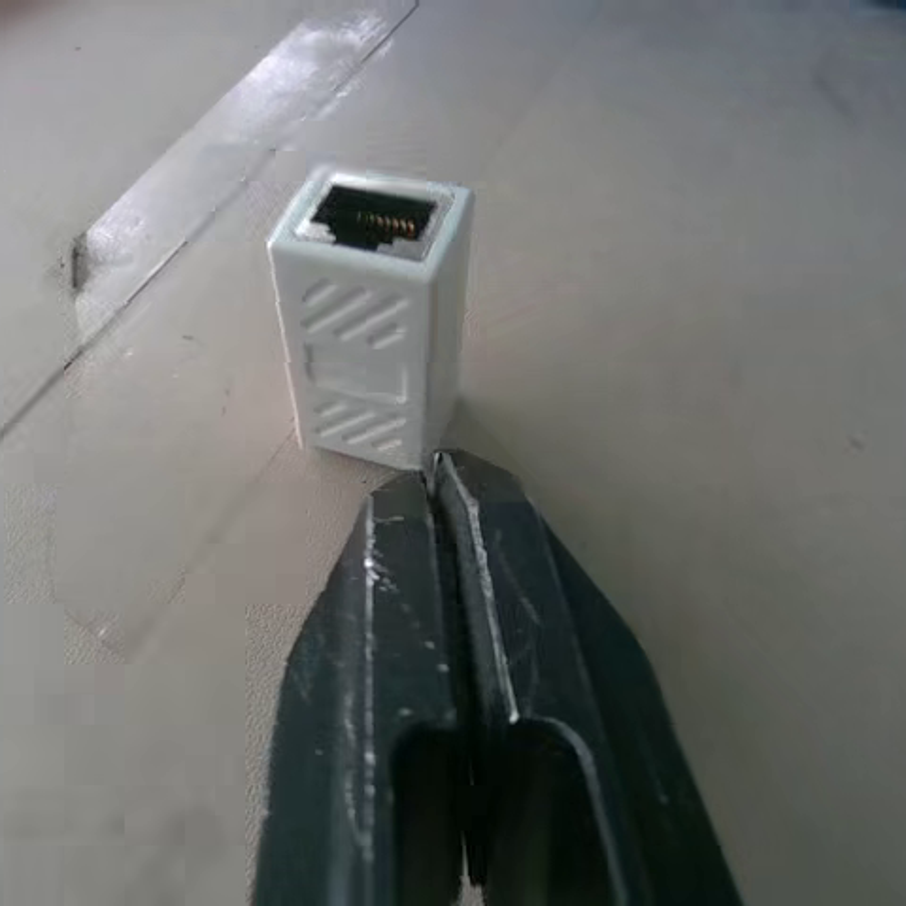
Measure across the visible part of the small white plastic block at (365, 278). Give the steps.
Real size ≈ 4.0 cm
Endpoints: (351, 453), (375, 174)
Size in pixels = sqrt((375 - 351)^2 + (453 - 174)^2) = 280 px
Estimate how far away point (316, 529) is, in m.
0.111
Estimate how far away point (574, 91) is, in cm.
16.0
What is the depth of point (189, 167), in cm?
15.3
